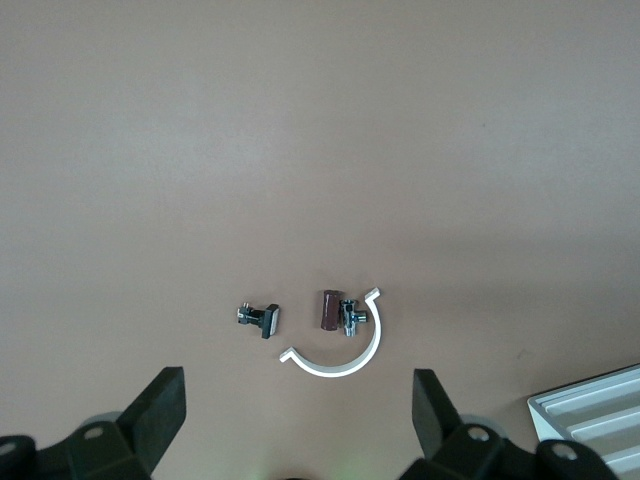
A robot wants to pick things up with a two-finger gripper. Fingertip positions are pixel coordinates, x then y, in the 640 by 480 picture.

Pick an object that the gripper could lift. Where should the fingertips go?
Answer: [[347, 347], [379, 364]]

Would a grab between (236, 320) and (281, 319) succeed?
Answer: Yes

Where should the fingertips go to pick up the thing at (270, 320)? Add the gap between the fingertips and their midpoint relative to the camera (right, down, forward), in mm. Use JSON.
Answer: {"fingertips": [[257, 343], [263, 293]], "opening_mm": 86, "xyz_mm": [-104, 123, 640]}

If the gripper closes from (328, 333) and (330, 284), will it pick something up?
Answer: Yes

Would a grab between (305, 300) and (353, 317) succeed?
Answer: No

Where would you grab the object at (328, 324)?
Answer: [[326, 333], [334, 283]]

